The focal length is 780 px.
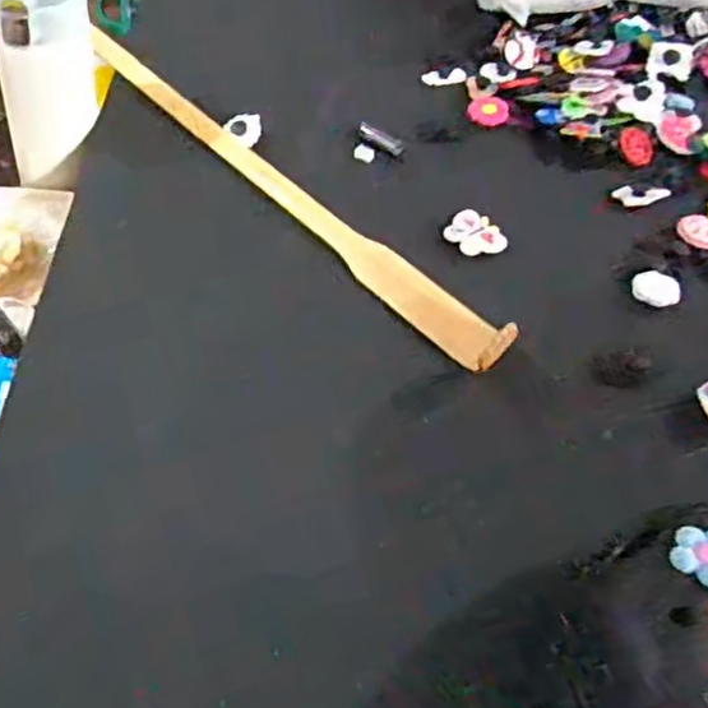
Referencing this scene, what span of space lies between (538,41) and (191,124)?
27.0cm

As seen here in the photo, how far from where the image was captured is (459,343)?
1.385 ft

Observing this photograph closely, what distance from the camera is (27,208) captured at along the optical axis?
0.515 m

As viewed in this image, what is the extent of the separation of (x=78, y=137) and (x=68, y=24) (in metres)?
0.082

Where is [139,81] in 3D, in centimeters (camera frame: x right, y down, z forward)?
(-16.1, -20.5, 54.5)

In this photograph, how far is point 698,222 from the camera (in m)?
0.488

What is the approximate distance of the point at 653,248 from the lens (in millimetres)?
484

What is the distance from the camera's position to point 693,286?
46.2cm

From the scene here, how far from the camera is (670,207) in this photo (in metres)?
0.495

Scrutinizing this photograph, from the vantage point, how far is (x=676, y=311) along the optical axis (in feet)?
1.482

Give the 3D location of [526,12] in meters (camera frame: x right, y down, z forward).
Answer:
(0.122, -0.249, 0.553)

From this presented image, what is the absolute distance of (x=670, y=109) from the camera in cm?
55.4

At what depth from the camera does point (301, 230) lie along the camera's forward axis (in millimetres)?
475

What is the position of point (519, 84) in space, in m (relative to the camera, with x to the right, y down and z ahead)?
(0.117, -0.197, 0.562)
